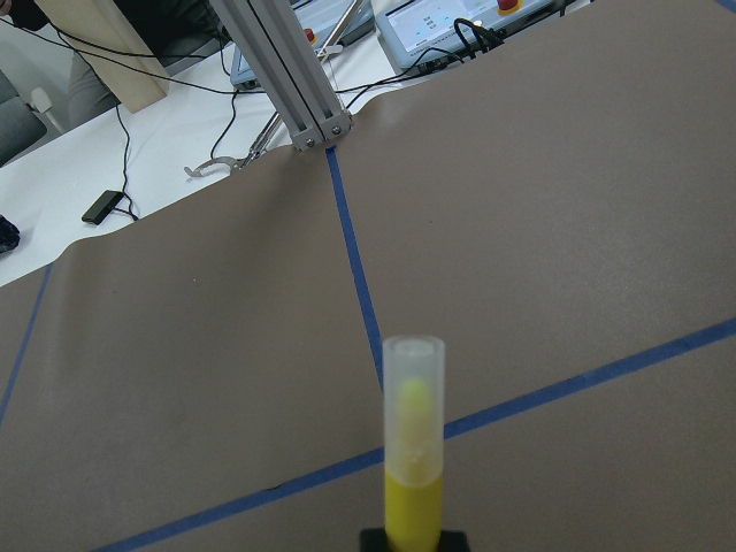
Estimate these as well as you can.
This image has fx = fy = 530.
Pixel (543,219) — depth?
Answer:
About 0.417 m
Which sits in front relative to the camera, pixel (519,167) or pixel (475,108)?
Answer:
Pixel (519,167)
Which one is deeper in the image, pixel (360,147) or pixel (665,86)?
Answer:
Pixel (360,147)
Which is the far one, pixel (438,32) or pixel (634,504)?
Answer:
Pixel (438,32)
